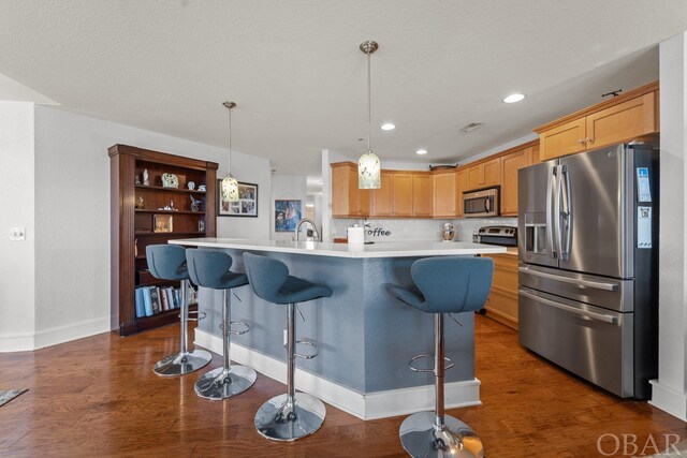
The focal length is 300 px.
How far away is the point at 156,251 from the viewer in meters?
2.42

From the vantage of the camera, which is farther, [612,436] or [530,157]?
[530,157]

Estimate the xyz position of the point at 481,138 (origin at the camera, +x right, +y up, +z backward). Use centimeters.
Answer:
(184, 120, -401)

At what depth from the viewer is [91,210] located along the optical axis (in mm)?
3309

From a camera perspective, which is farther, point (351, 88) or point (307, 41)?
point (351, 88)

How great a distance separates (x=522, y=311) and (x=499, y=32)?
235 cm

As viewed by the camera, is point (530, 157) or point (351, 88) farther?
point (530, 157)

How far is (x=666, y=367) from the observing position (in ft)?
6.28

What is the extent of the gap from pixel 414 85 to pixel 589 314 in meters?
2.18

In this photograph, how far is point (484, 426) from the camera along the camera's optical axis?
1769 mm

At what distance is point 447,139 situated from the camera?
4023 millimetres

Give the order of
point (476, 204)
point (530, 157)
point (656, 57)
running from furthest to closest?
point (476, 204) → point (530, 157) → point (656, 57)

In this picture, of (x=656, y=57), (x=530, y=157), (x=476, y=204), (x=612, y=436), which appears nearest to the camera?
(x=612, y=436)

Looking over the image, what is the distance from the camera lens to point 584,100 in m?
2.80

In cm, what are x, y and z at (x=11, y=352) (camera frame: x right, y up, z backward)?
(-313, -116, -283)

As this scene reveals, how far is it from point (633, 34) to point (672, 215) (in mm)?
1139

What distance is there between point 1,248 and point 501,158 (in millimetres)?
5618

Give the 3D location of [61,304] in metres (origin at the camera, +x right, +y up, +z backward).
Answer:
(-2.91, -0.78, -3.11)

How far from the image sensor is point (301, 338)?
7.22 feet

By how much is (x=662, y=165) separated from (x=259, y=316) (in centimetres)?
305

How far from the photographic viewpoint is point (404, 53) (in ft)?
6.60

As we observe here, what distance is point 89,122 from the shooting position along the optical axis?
3287 millimetres

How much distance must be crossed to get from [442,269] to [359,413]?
1.09m
